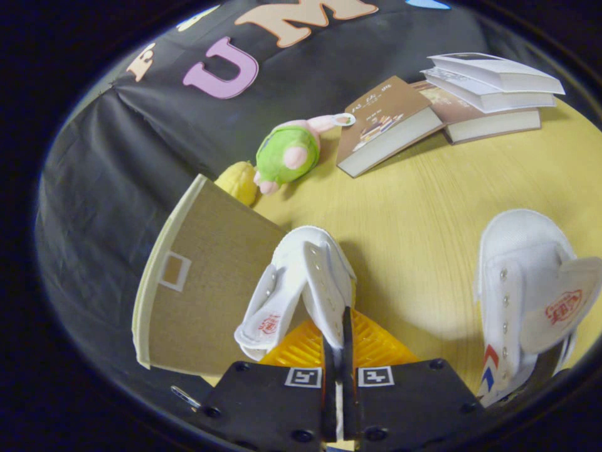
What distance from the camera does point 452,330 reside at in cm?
11.2

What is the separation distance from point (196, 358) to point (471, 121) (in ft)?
1.476

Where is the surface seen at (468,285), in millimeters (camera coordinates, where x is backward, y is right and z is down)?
(-123, 137, 58)

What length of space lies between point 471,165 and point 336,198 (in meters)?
0.200

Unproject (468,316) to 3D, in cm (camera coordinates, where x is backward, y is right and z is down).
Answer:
(-10.9, 13.0, 8.5)

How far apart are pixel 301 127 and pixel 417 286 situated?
1.152 ft

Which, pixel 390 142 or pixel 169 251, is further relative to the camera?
pixel 390 142

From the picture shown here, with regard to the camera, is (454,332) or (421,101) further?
(421,101)

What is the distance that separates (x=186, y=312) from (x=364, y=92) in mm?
790

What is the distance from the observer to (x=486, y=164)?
155 mm

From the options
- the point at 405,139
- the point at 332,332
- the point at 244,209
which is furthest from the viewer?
the point at 244,209

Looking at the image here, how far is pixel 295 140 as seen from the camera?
33.0 cm

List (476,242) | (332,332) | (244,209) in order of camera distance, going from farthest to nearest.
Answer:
(244,209) → (476,242) → (332,332)

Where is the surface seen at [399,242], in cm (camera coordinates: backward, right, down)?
(-19.6, 10.2, 1.9)

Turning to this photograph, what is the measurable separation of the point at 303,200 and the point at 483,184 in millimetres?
282

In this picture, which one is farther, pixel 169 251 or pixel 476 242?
pixel 169 251

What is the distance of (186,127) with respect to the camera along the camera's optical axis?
75.5 cm

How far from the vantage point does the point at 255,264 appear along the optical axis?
0.262 m

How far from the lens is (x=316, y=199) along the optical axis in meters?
0.338

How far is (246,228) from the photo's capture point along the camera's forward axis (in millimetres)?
271

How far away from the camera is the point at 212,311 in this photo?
0.194m

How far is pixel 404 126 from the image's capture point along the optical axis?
0.205m

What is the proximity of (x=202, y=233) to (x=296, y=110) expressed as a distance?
2.214ft
